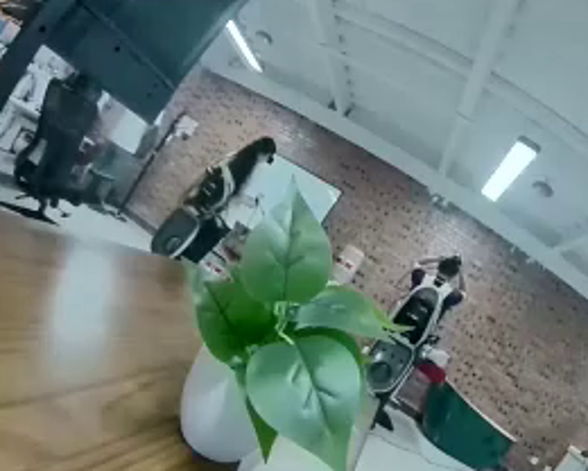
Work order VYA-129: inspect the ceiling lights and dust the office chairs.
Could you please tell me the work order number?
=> The work order number is VYA-129.
Find the depth of the flower pot @ x=218, y=413. Answer in meters.
=> 0.23
Say how far the flower pot @ x=218, y=413 is from pixel x=485, y=23. Answer in meters.
=> 2.79
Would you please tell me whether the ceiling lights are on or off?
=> Switched on
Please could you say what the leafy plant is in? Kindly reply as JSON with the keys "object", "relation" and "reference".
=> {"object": "leafy plant", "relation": "in", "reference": "white pot"}
ok so pixel x=485, y=23 and pixel x=437, y=105, which one is further away from the camera in this shot
=> pixel x=437, y=105
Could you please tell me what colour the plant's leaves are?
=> The plant's leaves are green.
Less than 2 m between the lens and pixel x=414, y=62? (Y/N)
=> N
